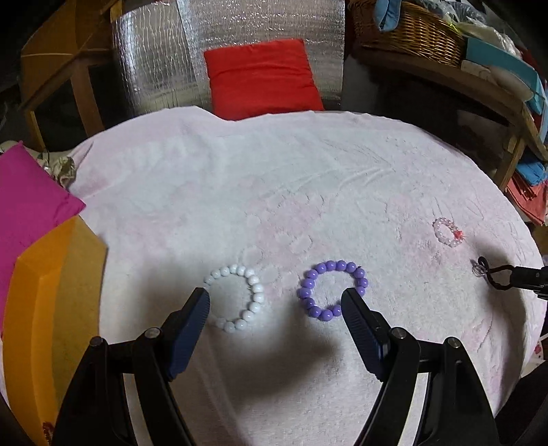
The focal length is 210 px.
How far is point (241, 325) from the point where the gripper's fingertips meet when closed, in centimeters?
5.0

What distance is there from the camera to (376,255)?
0.188m

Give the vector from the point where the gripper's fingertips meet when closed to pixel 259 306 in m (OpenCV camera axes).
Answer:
(-0.012, 0.023, 0.035)

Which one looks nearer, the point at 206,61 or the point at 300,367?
the point at 300,367

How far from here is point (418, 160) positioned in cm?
32.4

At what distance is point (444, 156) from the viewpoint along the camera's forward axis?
350 mm

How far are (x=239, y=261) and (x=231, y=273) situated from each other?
15 millimetres

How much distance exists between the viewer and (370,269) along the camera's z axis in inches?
7.06

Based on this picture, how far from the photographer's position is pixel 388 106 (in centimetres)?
83.7

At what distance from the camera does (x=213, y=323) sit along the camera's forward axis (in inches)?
6.24

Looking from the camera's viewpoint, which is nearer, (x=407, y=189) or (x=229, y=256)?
(x=229, y=256)

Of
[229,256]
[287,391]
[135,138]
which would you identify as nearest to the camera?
[287,391]

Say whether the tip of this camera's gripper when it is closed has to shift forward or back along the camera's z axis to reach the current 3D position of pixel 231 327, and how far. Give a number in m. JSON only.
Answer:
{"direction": "forward", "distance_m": 0.025}

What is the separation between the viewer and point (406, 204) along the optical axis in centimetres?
23.1

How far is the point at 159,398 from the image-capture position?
40 mm

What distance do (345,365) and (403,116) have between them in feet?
3.663

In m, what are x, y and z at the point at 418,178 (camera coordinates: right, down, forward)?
(0.238, -0.095, 0.278)

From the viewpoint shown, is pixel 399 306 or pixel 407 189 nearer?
pixel 399 306

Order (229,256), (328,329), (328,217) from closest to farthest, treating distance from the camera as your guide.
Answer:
1. (328,329)
2. (229,256)
3. (328,217)

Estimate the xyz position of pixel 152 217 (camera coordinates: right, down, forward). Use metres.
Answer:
(-0.164, -0.024, 0.249)

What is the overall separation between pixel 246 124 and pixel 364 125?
11.91 inches

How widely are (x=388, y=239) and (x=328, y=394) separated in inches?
6.31

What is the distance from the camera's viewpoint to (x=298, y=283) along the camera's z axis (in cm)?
17.8

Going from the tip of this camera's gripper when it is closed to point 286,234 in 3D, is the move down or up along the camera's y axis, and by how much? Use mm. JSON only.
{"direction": "up", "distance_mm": 36}

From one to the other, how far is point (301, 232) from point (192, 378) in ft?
0.556

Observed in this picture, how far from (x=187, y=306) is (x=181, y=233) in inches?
5.98

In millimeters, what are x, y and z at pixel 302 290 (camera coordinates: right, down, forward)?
(24, 46, 171)
